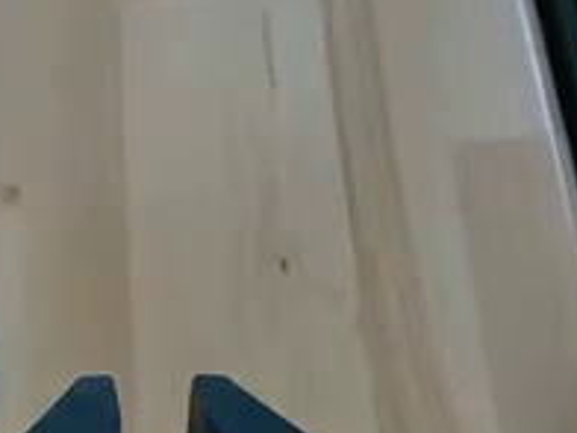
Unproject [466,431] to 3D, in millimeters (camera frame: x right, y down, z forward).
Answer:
(66, 84, 393)

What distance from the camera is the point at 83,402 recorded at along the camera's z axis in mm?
96

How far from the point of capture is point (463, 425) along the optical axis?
0.39 m

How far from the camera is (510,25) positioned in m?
0.47

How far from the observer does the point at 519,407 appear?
15.71 inches

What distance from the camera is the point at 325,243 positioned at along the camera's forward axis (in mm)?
418

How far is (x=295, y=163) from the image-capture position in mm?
432

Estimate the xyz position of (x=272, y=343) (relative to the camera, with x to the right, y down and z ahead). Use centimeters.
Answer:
(-0.8, 5.2, 39.8)

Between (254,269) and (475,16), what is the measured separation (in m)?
0.16

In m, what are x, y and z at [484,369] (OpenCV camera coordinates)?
(0.074, 0.061, 0.404)

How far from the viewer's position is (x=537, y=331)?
1.354 ft

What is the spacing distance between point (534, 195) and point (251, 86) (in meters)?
0.13

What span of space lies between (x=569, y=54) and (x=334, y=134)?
4.37 inches

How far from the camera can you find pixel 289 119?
44.1 cm

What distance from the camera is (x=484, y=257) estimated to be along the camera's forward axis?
0.42 meters

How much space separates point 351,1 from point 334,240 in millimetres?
122

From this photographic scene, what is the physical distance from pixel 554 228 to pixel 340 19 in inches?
5.25
